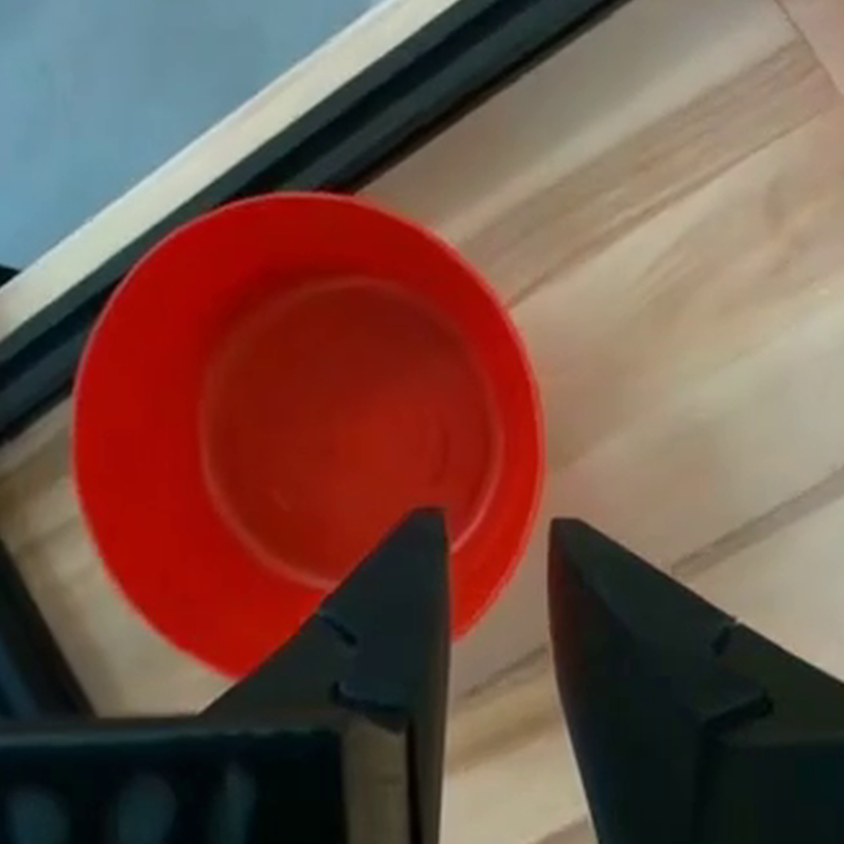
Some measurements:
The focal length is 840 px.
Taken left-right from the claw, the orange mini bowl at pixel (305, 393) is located five centimetres to the left.
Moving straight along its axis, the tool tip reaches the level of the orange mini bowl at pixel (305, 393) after thirteen centimetres.
